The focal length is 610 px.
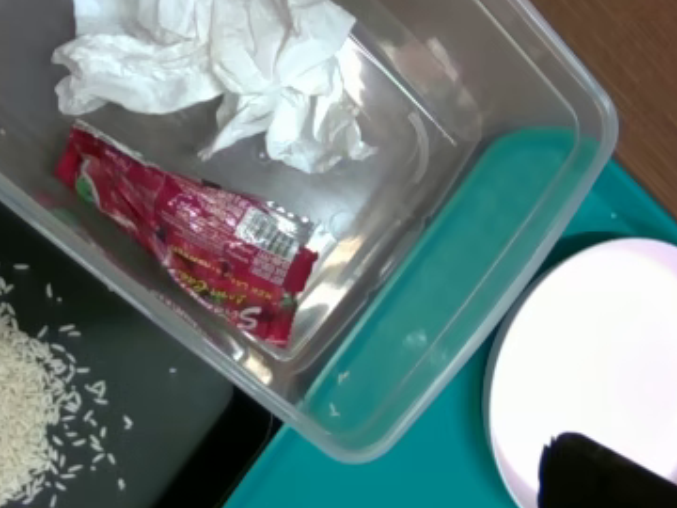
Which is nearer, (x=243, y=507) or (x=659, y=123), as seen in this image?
(x=243, y=507)

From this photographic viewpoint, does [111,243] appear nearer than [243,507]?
Yes

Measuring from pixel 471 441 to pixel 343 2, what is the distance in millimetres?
261

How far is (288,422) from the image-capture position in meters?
0.226

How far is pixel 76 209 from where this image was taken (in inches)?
10.72

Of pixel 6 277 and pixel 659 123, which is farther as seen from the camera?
pixel 659 123

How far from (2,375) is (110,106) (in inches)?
5.56

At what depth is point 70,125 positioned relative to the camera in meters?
0.279

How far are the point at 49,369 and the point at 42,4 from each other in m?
0.177

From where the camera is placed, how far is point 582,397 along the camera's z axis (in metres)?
0.401

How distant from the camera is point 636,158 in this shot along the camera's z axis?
410 mm

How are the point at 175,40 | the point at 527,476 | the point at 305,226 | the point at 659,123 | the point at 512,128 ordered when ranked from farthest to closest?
the point at 659,123 > the point at 527,476 > the point at 512,128 > the point at 305,226 > the point at 175,40

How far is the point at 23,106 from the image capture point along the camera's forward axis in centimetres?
27.1

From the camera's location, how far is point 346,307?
1.106 feet

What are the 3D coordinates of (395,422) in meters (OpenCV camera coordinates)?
(0.021, 0.065, 0.242)

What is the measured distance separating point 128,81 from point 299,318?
0.149 meters

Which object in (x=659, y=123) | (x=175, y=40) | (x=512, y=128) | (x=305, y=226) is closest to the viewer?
(x=175, y=40)

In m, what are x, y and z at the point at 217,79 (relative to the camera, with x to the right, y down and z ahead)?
(-0.054, -0.077, 0.263)

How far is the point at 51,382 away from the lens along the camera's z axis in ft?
0.946

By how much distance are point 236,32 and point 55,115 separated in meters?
0.098

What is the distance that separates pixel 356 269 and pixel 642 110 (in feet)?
0.713

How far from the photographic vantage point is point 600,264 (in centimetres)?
38.3

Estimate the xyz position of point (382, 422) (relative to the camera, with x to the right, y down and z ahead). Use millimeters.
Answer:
(17, 67, 251)
